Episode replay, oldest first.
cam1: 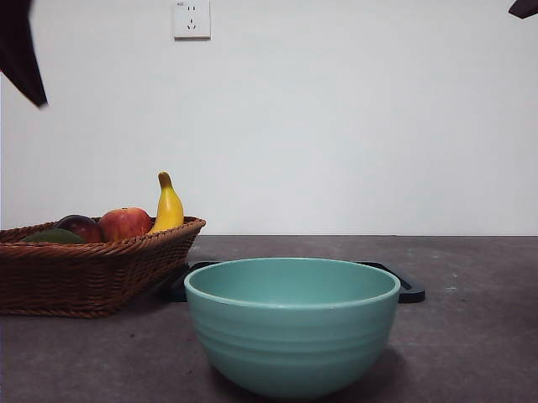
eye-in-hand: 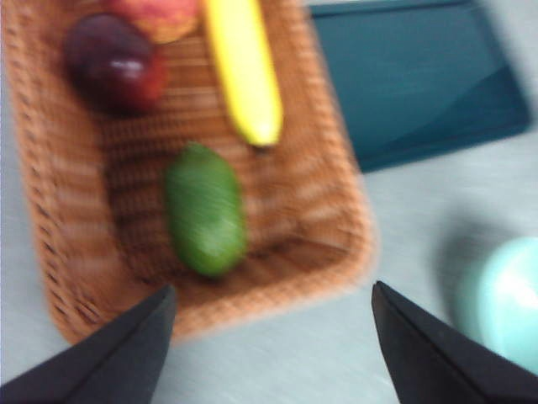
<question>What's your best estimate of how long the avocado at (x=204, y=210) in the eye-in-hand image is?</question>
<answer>Judging from the image, the avocado at (x=204, y=210) in the eye-in-hand image is about 3.5 in long.</answer>
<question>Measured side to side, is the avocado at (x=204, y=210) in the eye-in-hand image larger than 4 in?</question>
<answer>No.</answer>
